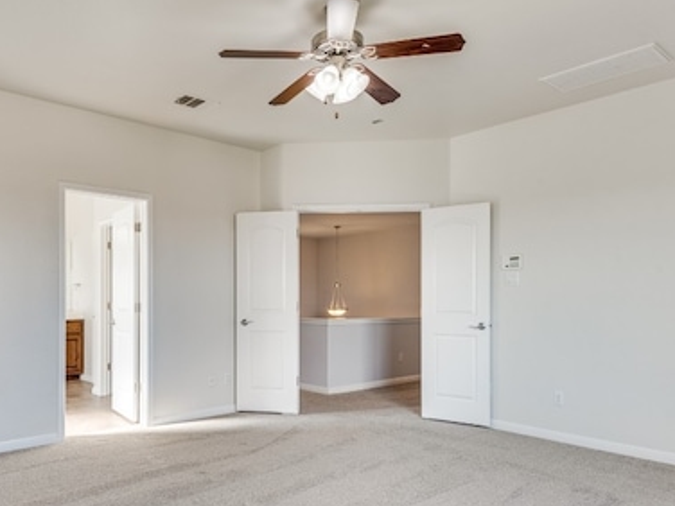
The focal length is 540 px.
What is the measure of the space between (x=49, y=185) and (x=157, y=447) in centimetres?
227

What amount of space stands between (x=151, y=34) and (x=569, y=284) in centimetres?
367

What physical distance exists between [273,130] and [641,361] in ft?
11.5

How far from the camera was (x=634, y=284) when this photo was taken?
435 centimetres

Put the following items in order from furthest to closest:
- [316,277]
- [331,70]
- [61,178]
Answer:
[316,277] > [61,178] > [331,70]

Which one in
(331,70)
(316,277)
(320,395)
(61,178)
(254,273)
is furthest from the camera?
(316,277)

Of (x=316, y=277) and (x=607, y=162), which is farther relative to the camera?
(x=316, y=277)

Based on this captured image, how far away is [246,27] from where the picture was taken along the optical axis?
308cm

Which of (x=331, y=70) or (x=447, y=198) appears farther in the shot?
(x=447, y=198)

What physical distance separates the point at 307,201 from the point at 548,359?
2.61 metres

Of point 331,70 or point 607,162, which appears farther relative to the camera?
point 607,162

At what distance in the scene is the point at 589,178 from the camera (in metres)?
4.61

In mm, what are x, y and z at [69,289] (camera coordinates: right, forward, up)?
(-3915, 7311, -529)

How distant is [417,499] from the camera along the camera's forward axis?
313 centimetres

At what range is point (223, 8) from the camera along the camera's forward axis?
2869 millimetres

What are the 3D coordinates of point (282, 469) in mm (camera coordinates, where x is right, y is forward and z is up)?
(-383, 3550, -1488)

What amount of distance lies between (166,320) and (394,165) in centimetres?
268

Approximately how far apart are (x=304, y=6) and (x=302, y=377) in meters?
4.84

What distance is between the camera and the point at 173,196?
16.2 feet

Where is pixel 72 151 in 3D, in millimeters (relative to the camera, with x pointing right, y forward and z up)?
(-2198, 4247, 840)

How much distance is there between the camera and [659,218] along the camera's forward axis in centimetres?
428

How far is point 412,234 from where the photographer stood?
9.39 meters

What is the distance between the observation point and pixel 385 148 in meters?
5.48
